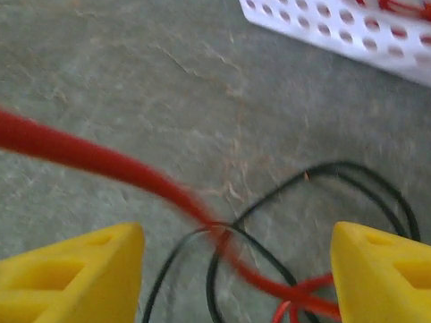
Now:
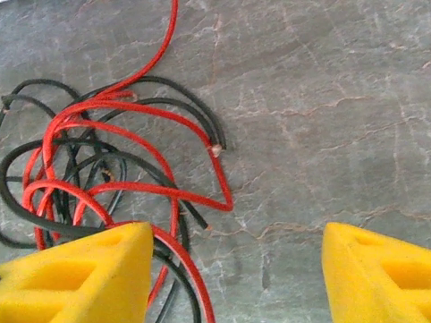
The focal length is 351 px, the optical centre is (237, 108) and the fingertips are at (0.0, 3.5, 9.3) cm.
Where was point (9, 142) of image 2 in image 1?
[286, 207]
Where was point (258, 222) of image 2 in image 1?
out of view
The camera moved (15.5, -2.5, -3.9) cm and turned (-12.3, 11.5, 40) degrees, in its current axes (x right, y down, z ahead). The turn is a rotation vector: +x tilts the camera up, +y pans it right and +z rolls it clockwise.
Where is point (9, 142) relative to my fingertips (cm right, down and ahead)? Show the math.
Same point in image 1: (286, 207)
Lens distortion: small
With the camera's turn undone = (286, 207) rotated by (12.3, -11.5, -40) degrees = (245, 105)
Disparity in x = 245 - 9 = 236 px
Pixels from centre = 245 - 237 = 8 px
Depth = (focal length * move right - pixels from centre * move ahead) / disparity = (351 * 15.5 - 8 * (-3.9)) / 236 = (5440.5 - (-31.2)) / 236 = 5471.7 / 236 = 23.2 cm
Right of the camera = (x - centre x) * depth / focal length = (9 - 237) * 23.2 / 351 = -15.1 cm
Down from the camera = (y - centre y) * depth / focal length = (142 - 108) * 23.2 / 351 = 2.2 cm
Offset = (right, down, depth) - fingertips = (-15.1, 2.2, 23.2) - (0.0, 3.5, 9.3) = (-15.1, -1.3, 13.9) cm
Between the fingers? no
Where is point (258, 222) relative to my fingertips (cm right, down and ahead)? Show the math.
Same point in image 1: out of view, so can't triangulate
Depth by eye ~ 16.7 cm
Right of the camera = (x - centre x) * depth / focal length = (258 - 237) * 16.7 / 351 = 1.0 cm
Down from the camera = (y - centre y) * depth / focal length = (222 - 108) * 16.7 / 351 = 5.4 cm
Offset = (right, down, depth) - fingertips = (1.0, 5.4, 16.7) - (0.0, 3.5, 9.3) = (1.0, 1.9, 7.4) cm
Between the fingers? no
